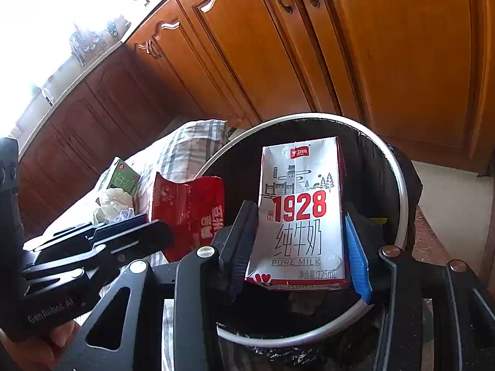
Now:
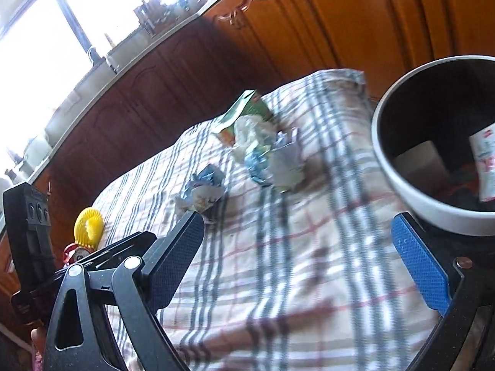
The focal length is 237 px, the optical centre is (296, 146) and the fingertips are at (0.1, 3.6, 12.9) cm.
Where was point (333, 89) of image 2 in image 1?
[180, 153]
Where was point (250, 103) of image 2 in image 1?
[117, 171]
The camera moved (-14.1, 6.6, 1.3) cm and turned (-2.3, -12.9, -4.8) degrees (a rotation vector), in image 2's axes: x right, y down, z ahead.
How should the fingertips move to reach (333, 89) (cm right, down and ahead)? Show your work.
Same point in image 1: (180, 153)
Lens distortion: too large to triangulate
Estimated depth ≈ 32.0 cm
Right of the camera ≈ 5.2 cm
Down from the camera ≈ -7.9 cm
Offset = (right, down, depth) - fingertips = (5.2, -7.9, 32.0) - (0.1, 3.6, 12.9) = (5.1, -11.5, 19.1) cm
Is that point where the fingertips would close? no
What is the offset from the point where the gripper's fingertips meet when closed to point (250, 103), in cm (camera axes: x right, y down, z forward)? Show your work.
Same point in image 1: (117, 171)
Lens distortion: too large to triangulate
Estimated depth ≈ 32.6 cm
Right of the camera ≈ -6.5 cm
Down from the camera ≈ -6.0 cm
Offset = (right, down, depth) - fingertips = (-6.5, -6.0, 32.6) - (0.1, 3.6, 12.9) = (-6.6, -9.6, 19.7) cm
Is that point where the fingertips would close? no
